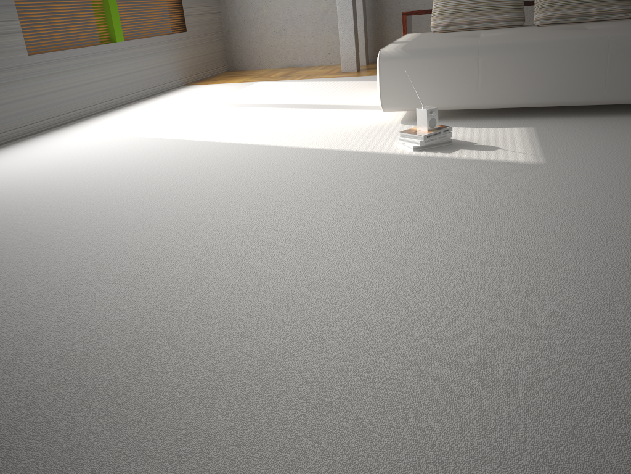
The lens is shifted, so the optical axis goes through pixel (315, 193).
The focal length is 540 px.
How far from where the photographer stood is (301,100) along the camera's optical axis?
5229mm

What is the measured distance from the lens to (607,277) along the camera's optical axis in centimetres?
167

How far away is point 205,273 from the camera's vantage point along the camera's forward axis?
194cm

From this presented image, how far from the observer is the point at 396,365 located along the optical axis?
1364 millimetres

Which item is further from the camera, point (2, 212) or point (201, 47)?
point (201, 47)

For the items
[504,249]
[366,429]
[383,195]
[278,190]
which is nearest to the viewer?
[366,429]

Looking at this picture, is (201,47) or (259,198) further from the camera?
(201,47)

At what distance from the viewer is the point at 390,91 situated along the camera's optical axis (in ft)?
12.6

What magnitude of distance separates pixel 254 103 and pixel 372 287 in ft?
12.7

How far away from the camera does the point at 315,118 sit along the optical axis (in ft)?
14.3

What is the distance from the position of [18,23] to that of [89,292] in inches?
147

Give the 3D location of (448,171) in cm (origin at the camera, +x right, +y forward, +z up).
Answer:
(68, 278, 11)

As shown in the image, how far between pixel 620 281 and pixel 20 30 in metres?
4.89

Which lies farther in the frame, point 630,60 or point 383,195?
point 630,60

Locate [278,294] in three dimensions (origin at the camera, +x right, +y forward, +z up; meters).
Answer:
(-0.12, 1.75, -0.33)

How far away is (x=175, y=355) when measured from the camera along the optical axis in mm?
1490

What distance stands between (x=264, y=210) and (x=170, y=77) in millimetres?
4936

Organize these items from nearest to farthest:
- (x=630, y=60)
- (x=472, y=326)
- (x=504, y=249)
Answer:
(x=472, y=326) → (x=504, y=249) → (x=630, y=60)

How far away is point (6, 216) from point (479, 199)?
2310mm

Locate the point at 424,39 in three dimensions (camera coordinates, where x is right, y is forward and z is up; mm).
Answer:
(874, 4355, 1230)

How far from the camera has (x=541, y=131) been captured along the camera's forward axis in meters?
3.36

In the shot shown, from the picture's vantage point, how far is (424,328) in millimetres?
1501

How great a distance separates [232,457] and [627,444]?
0.79 meters
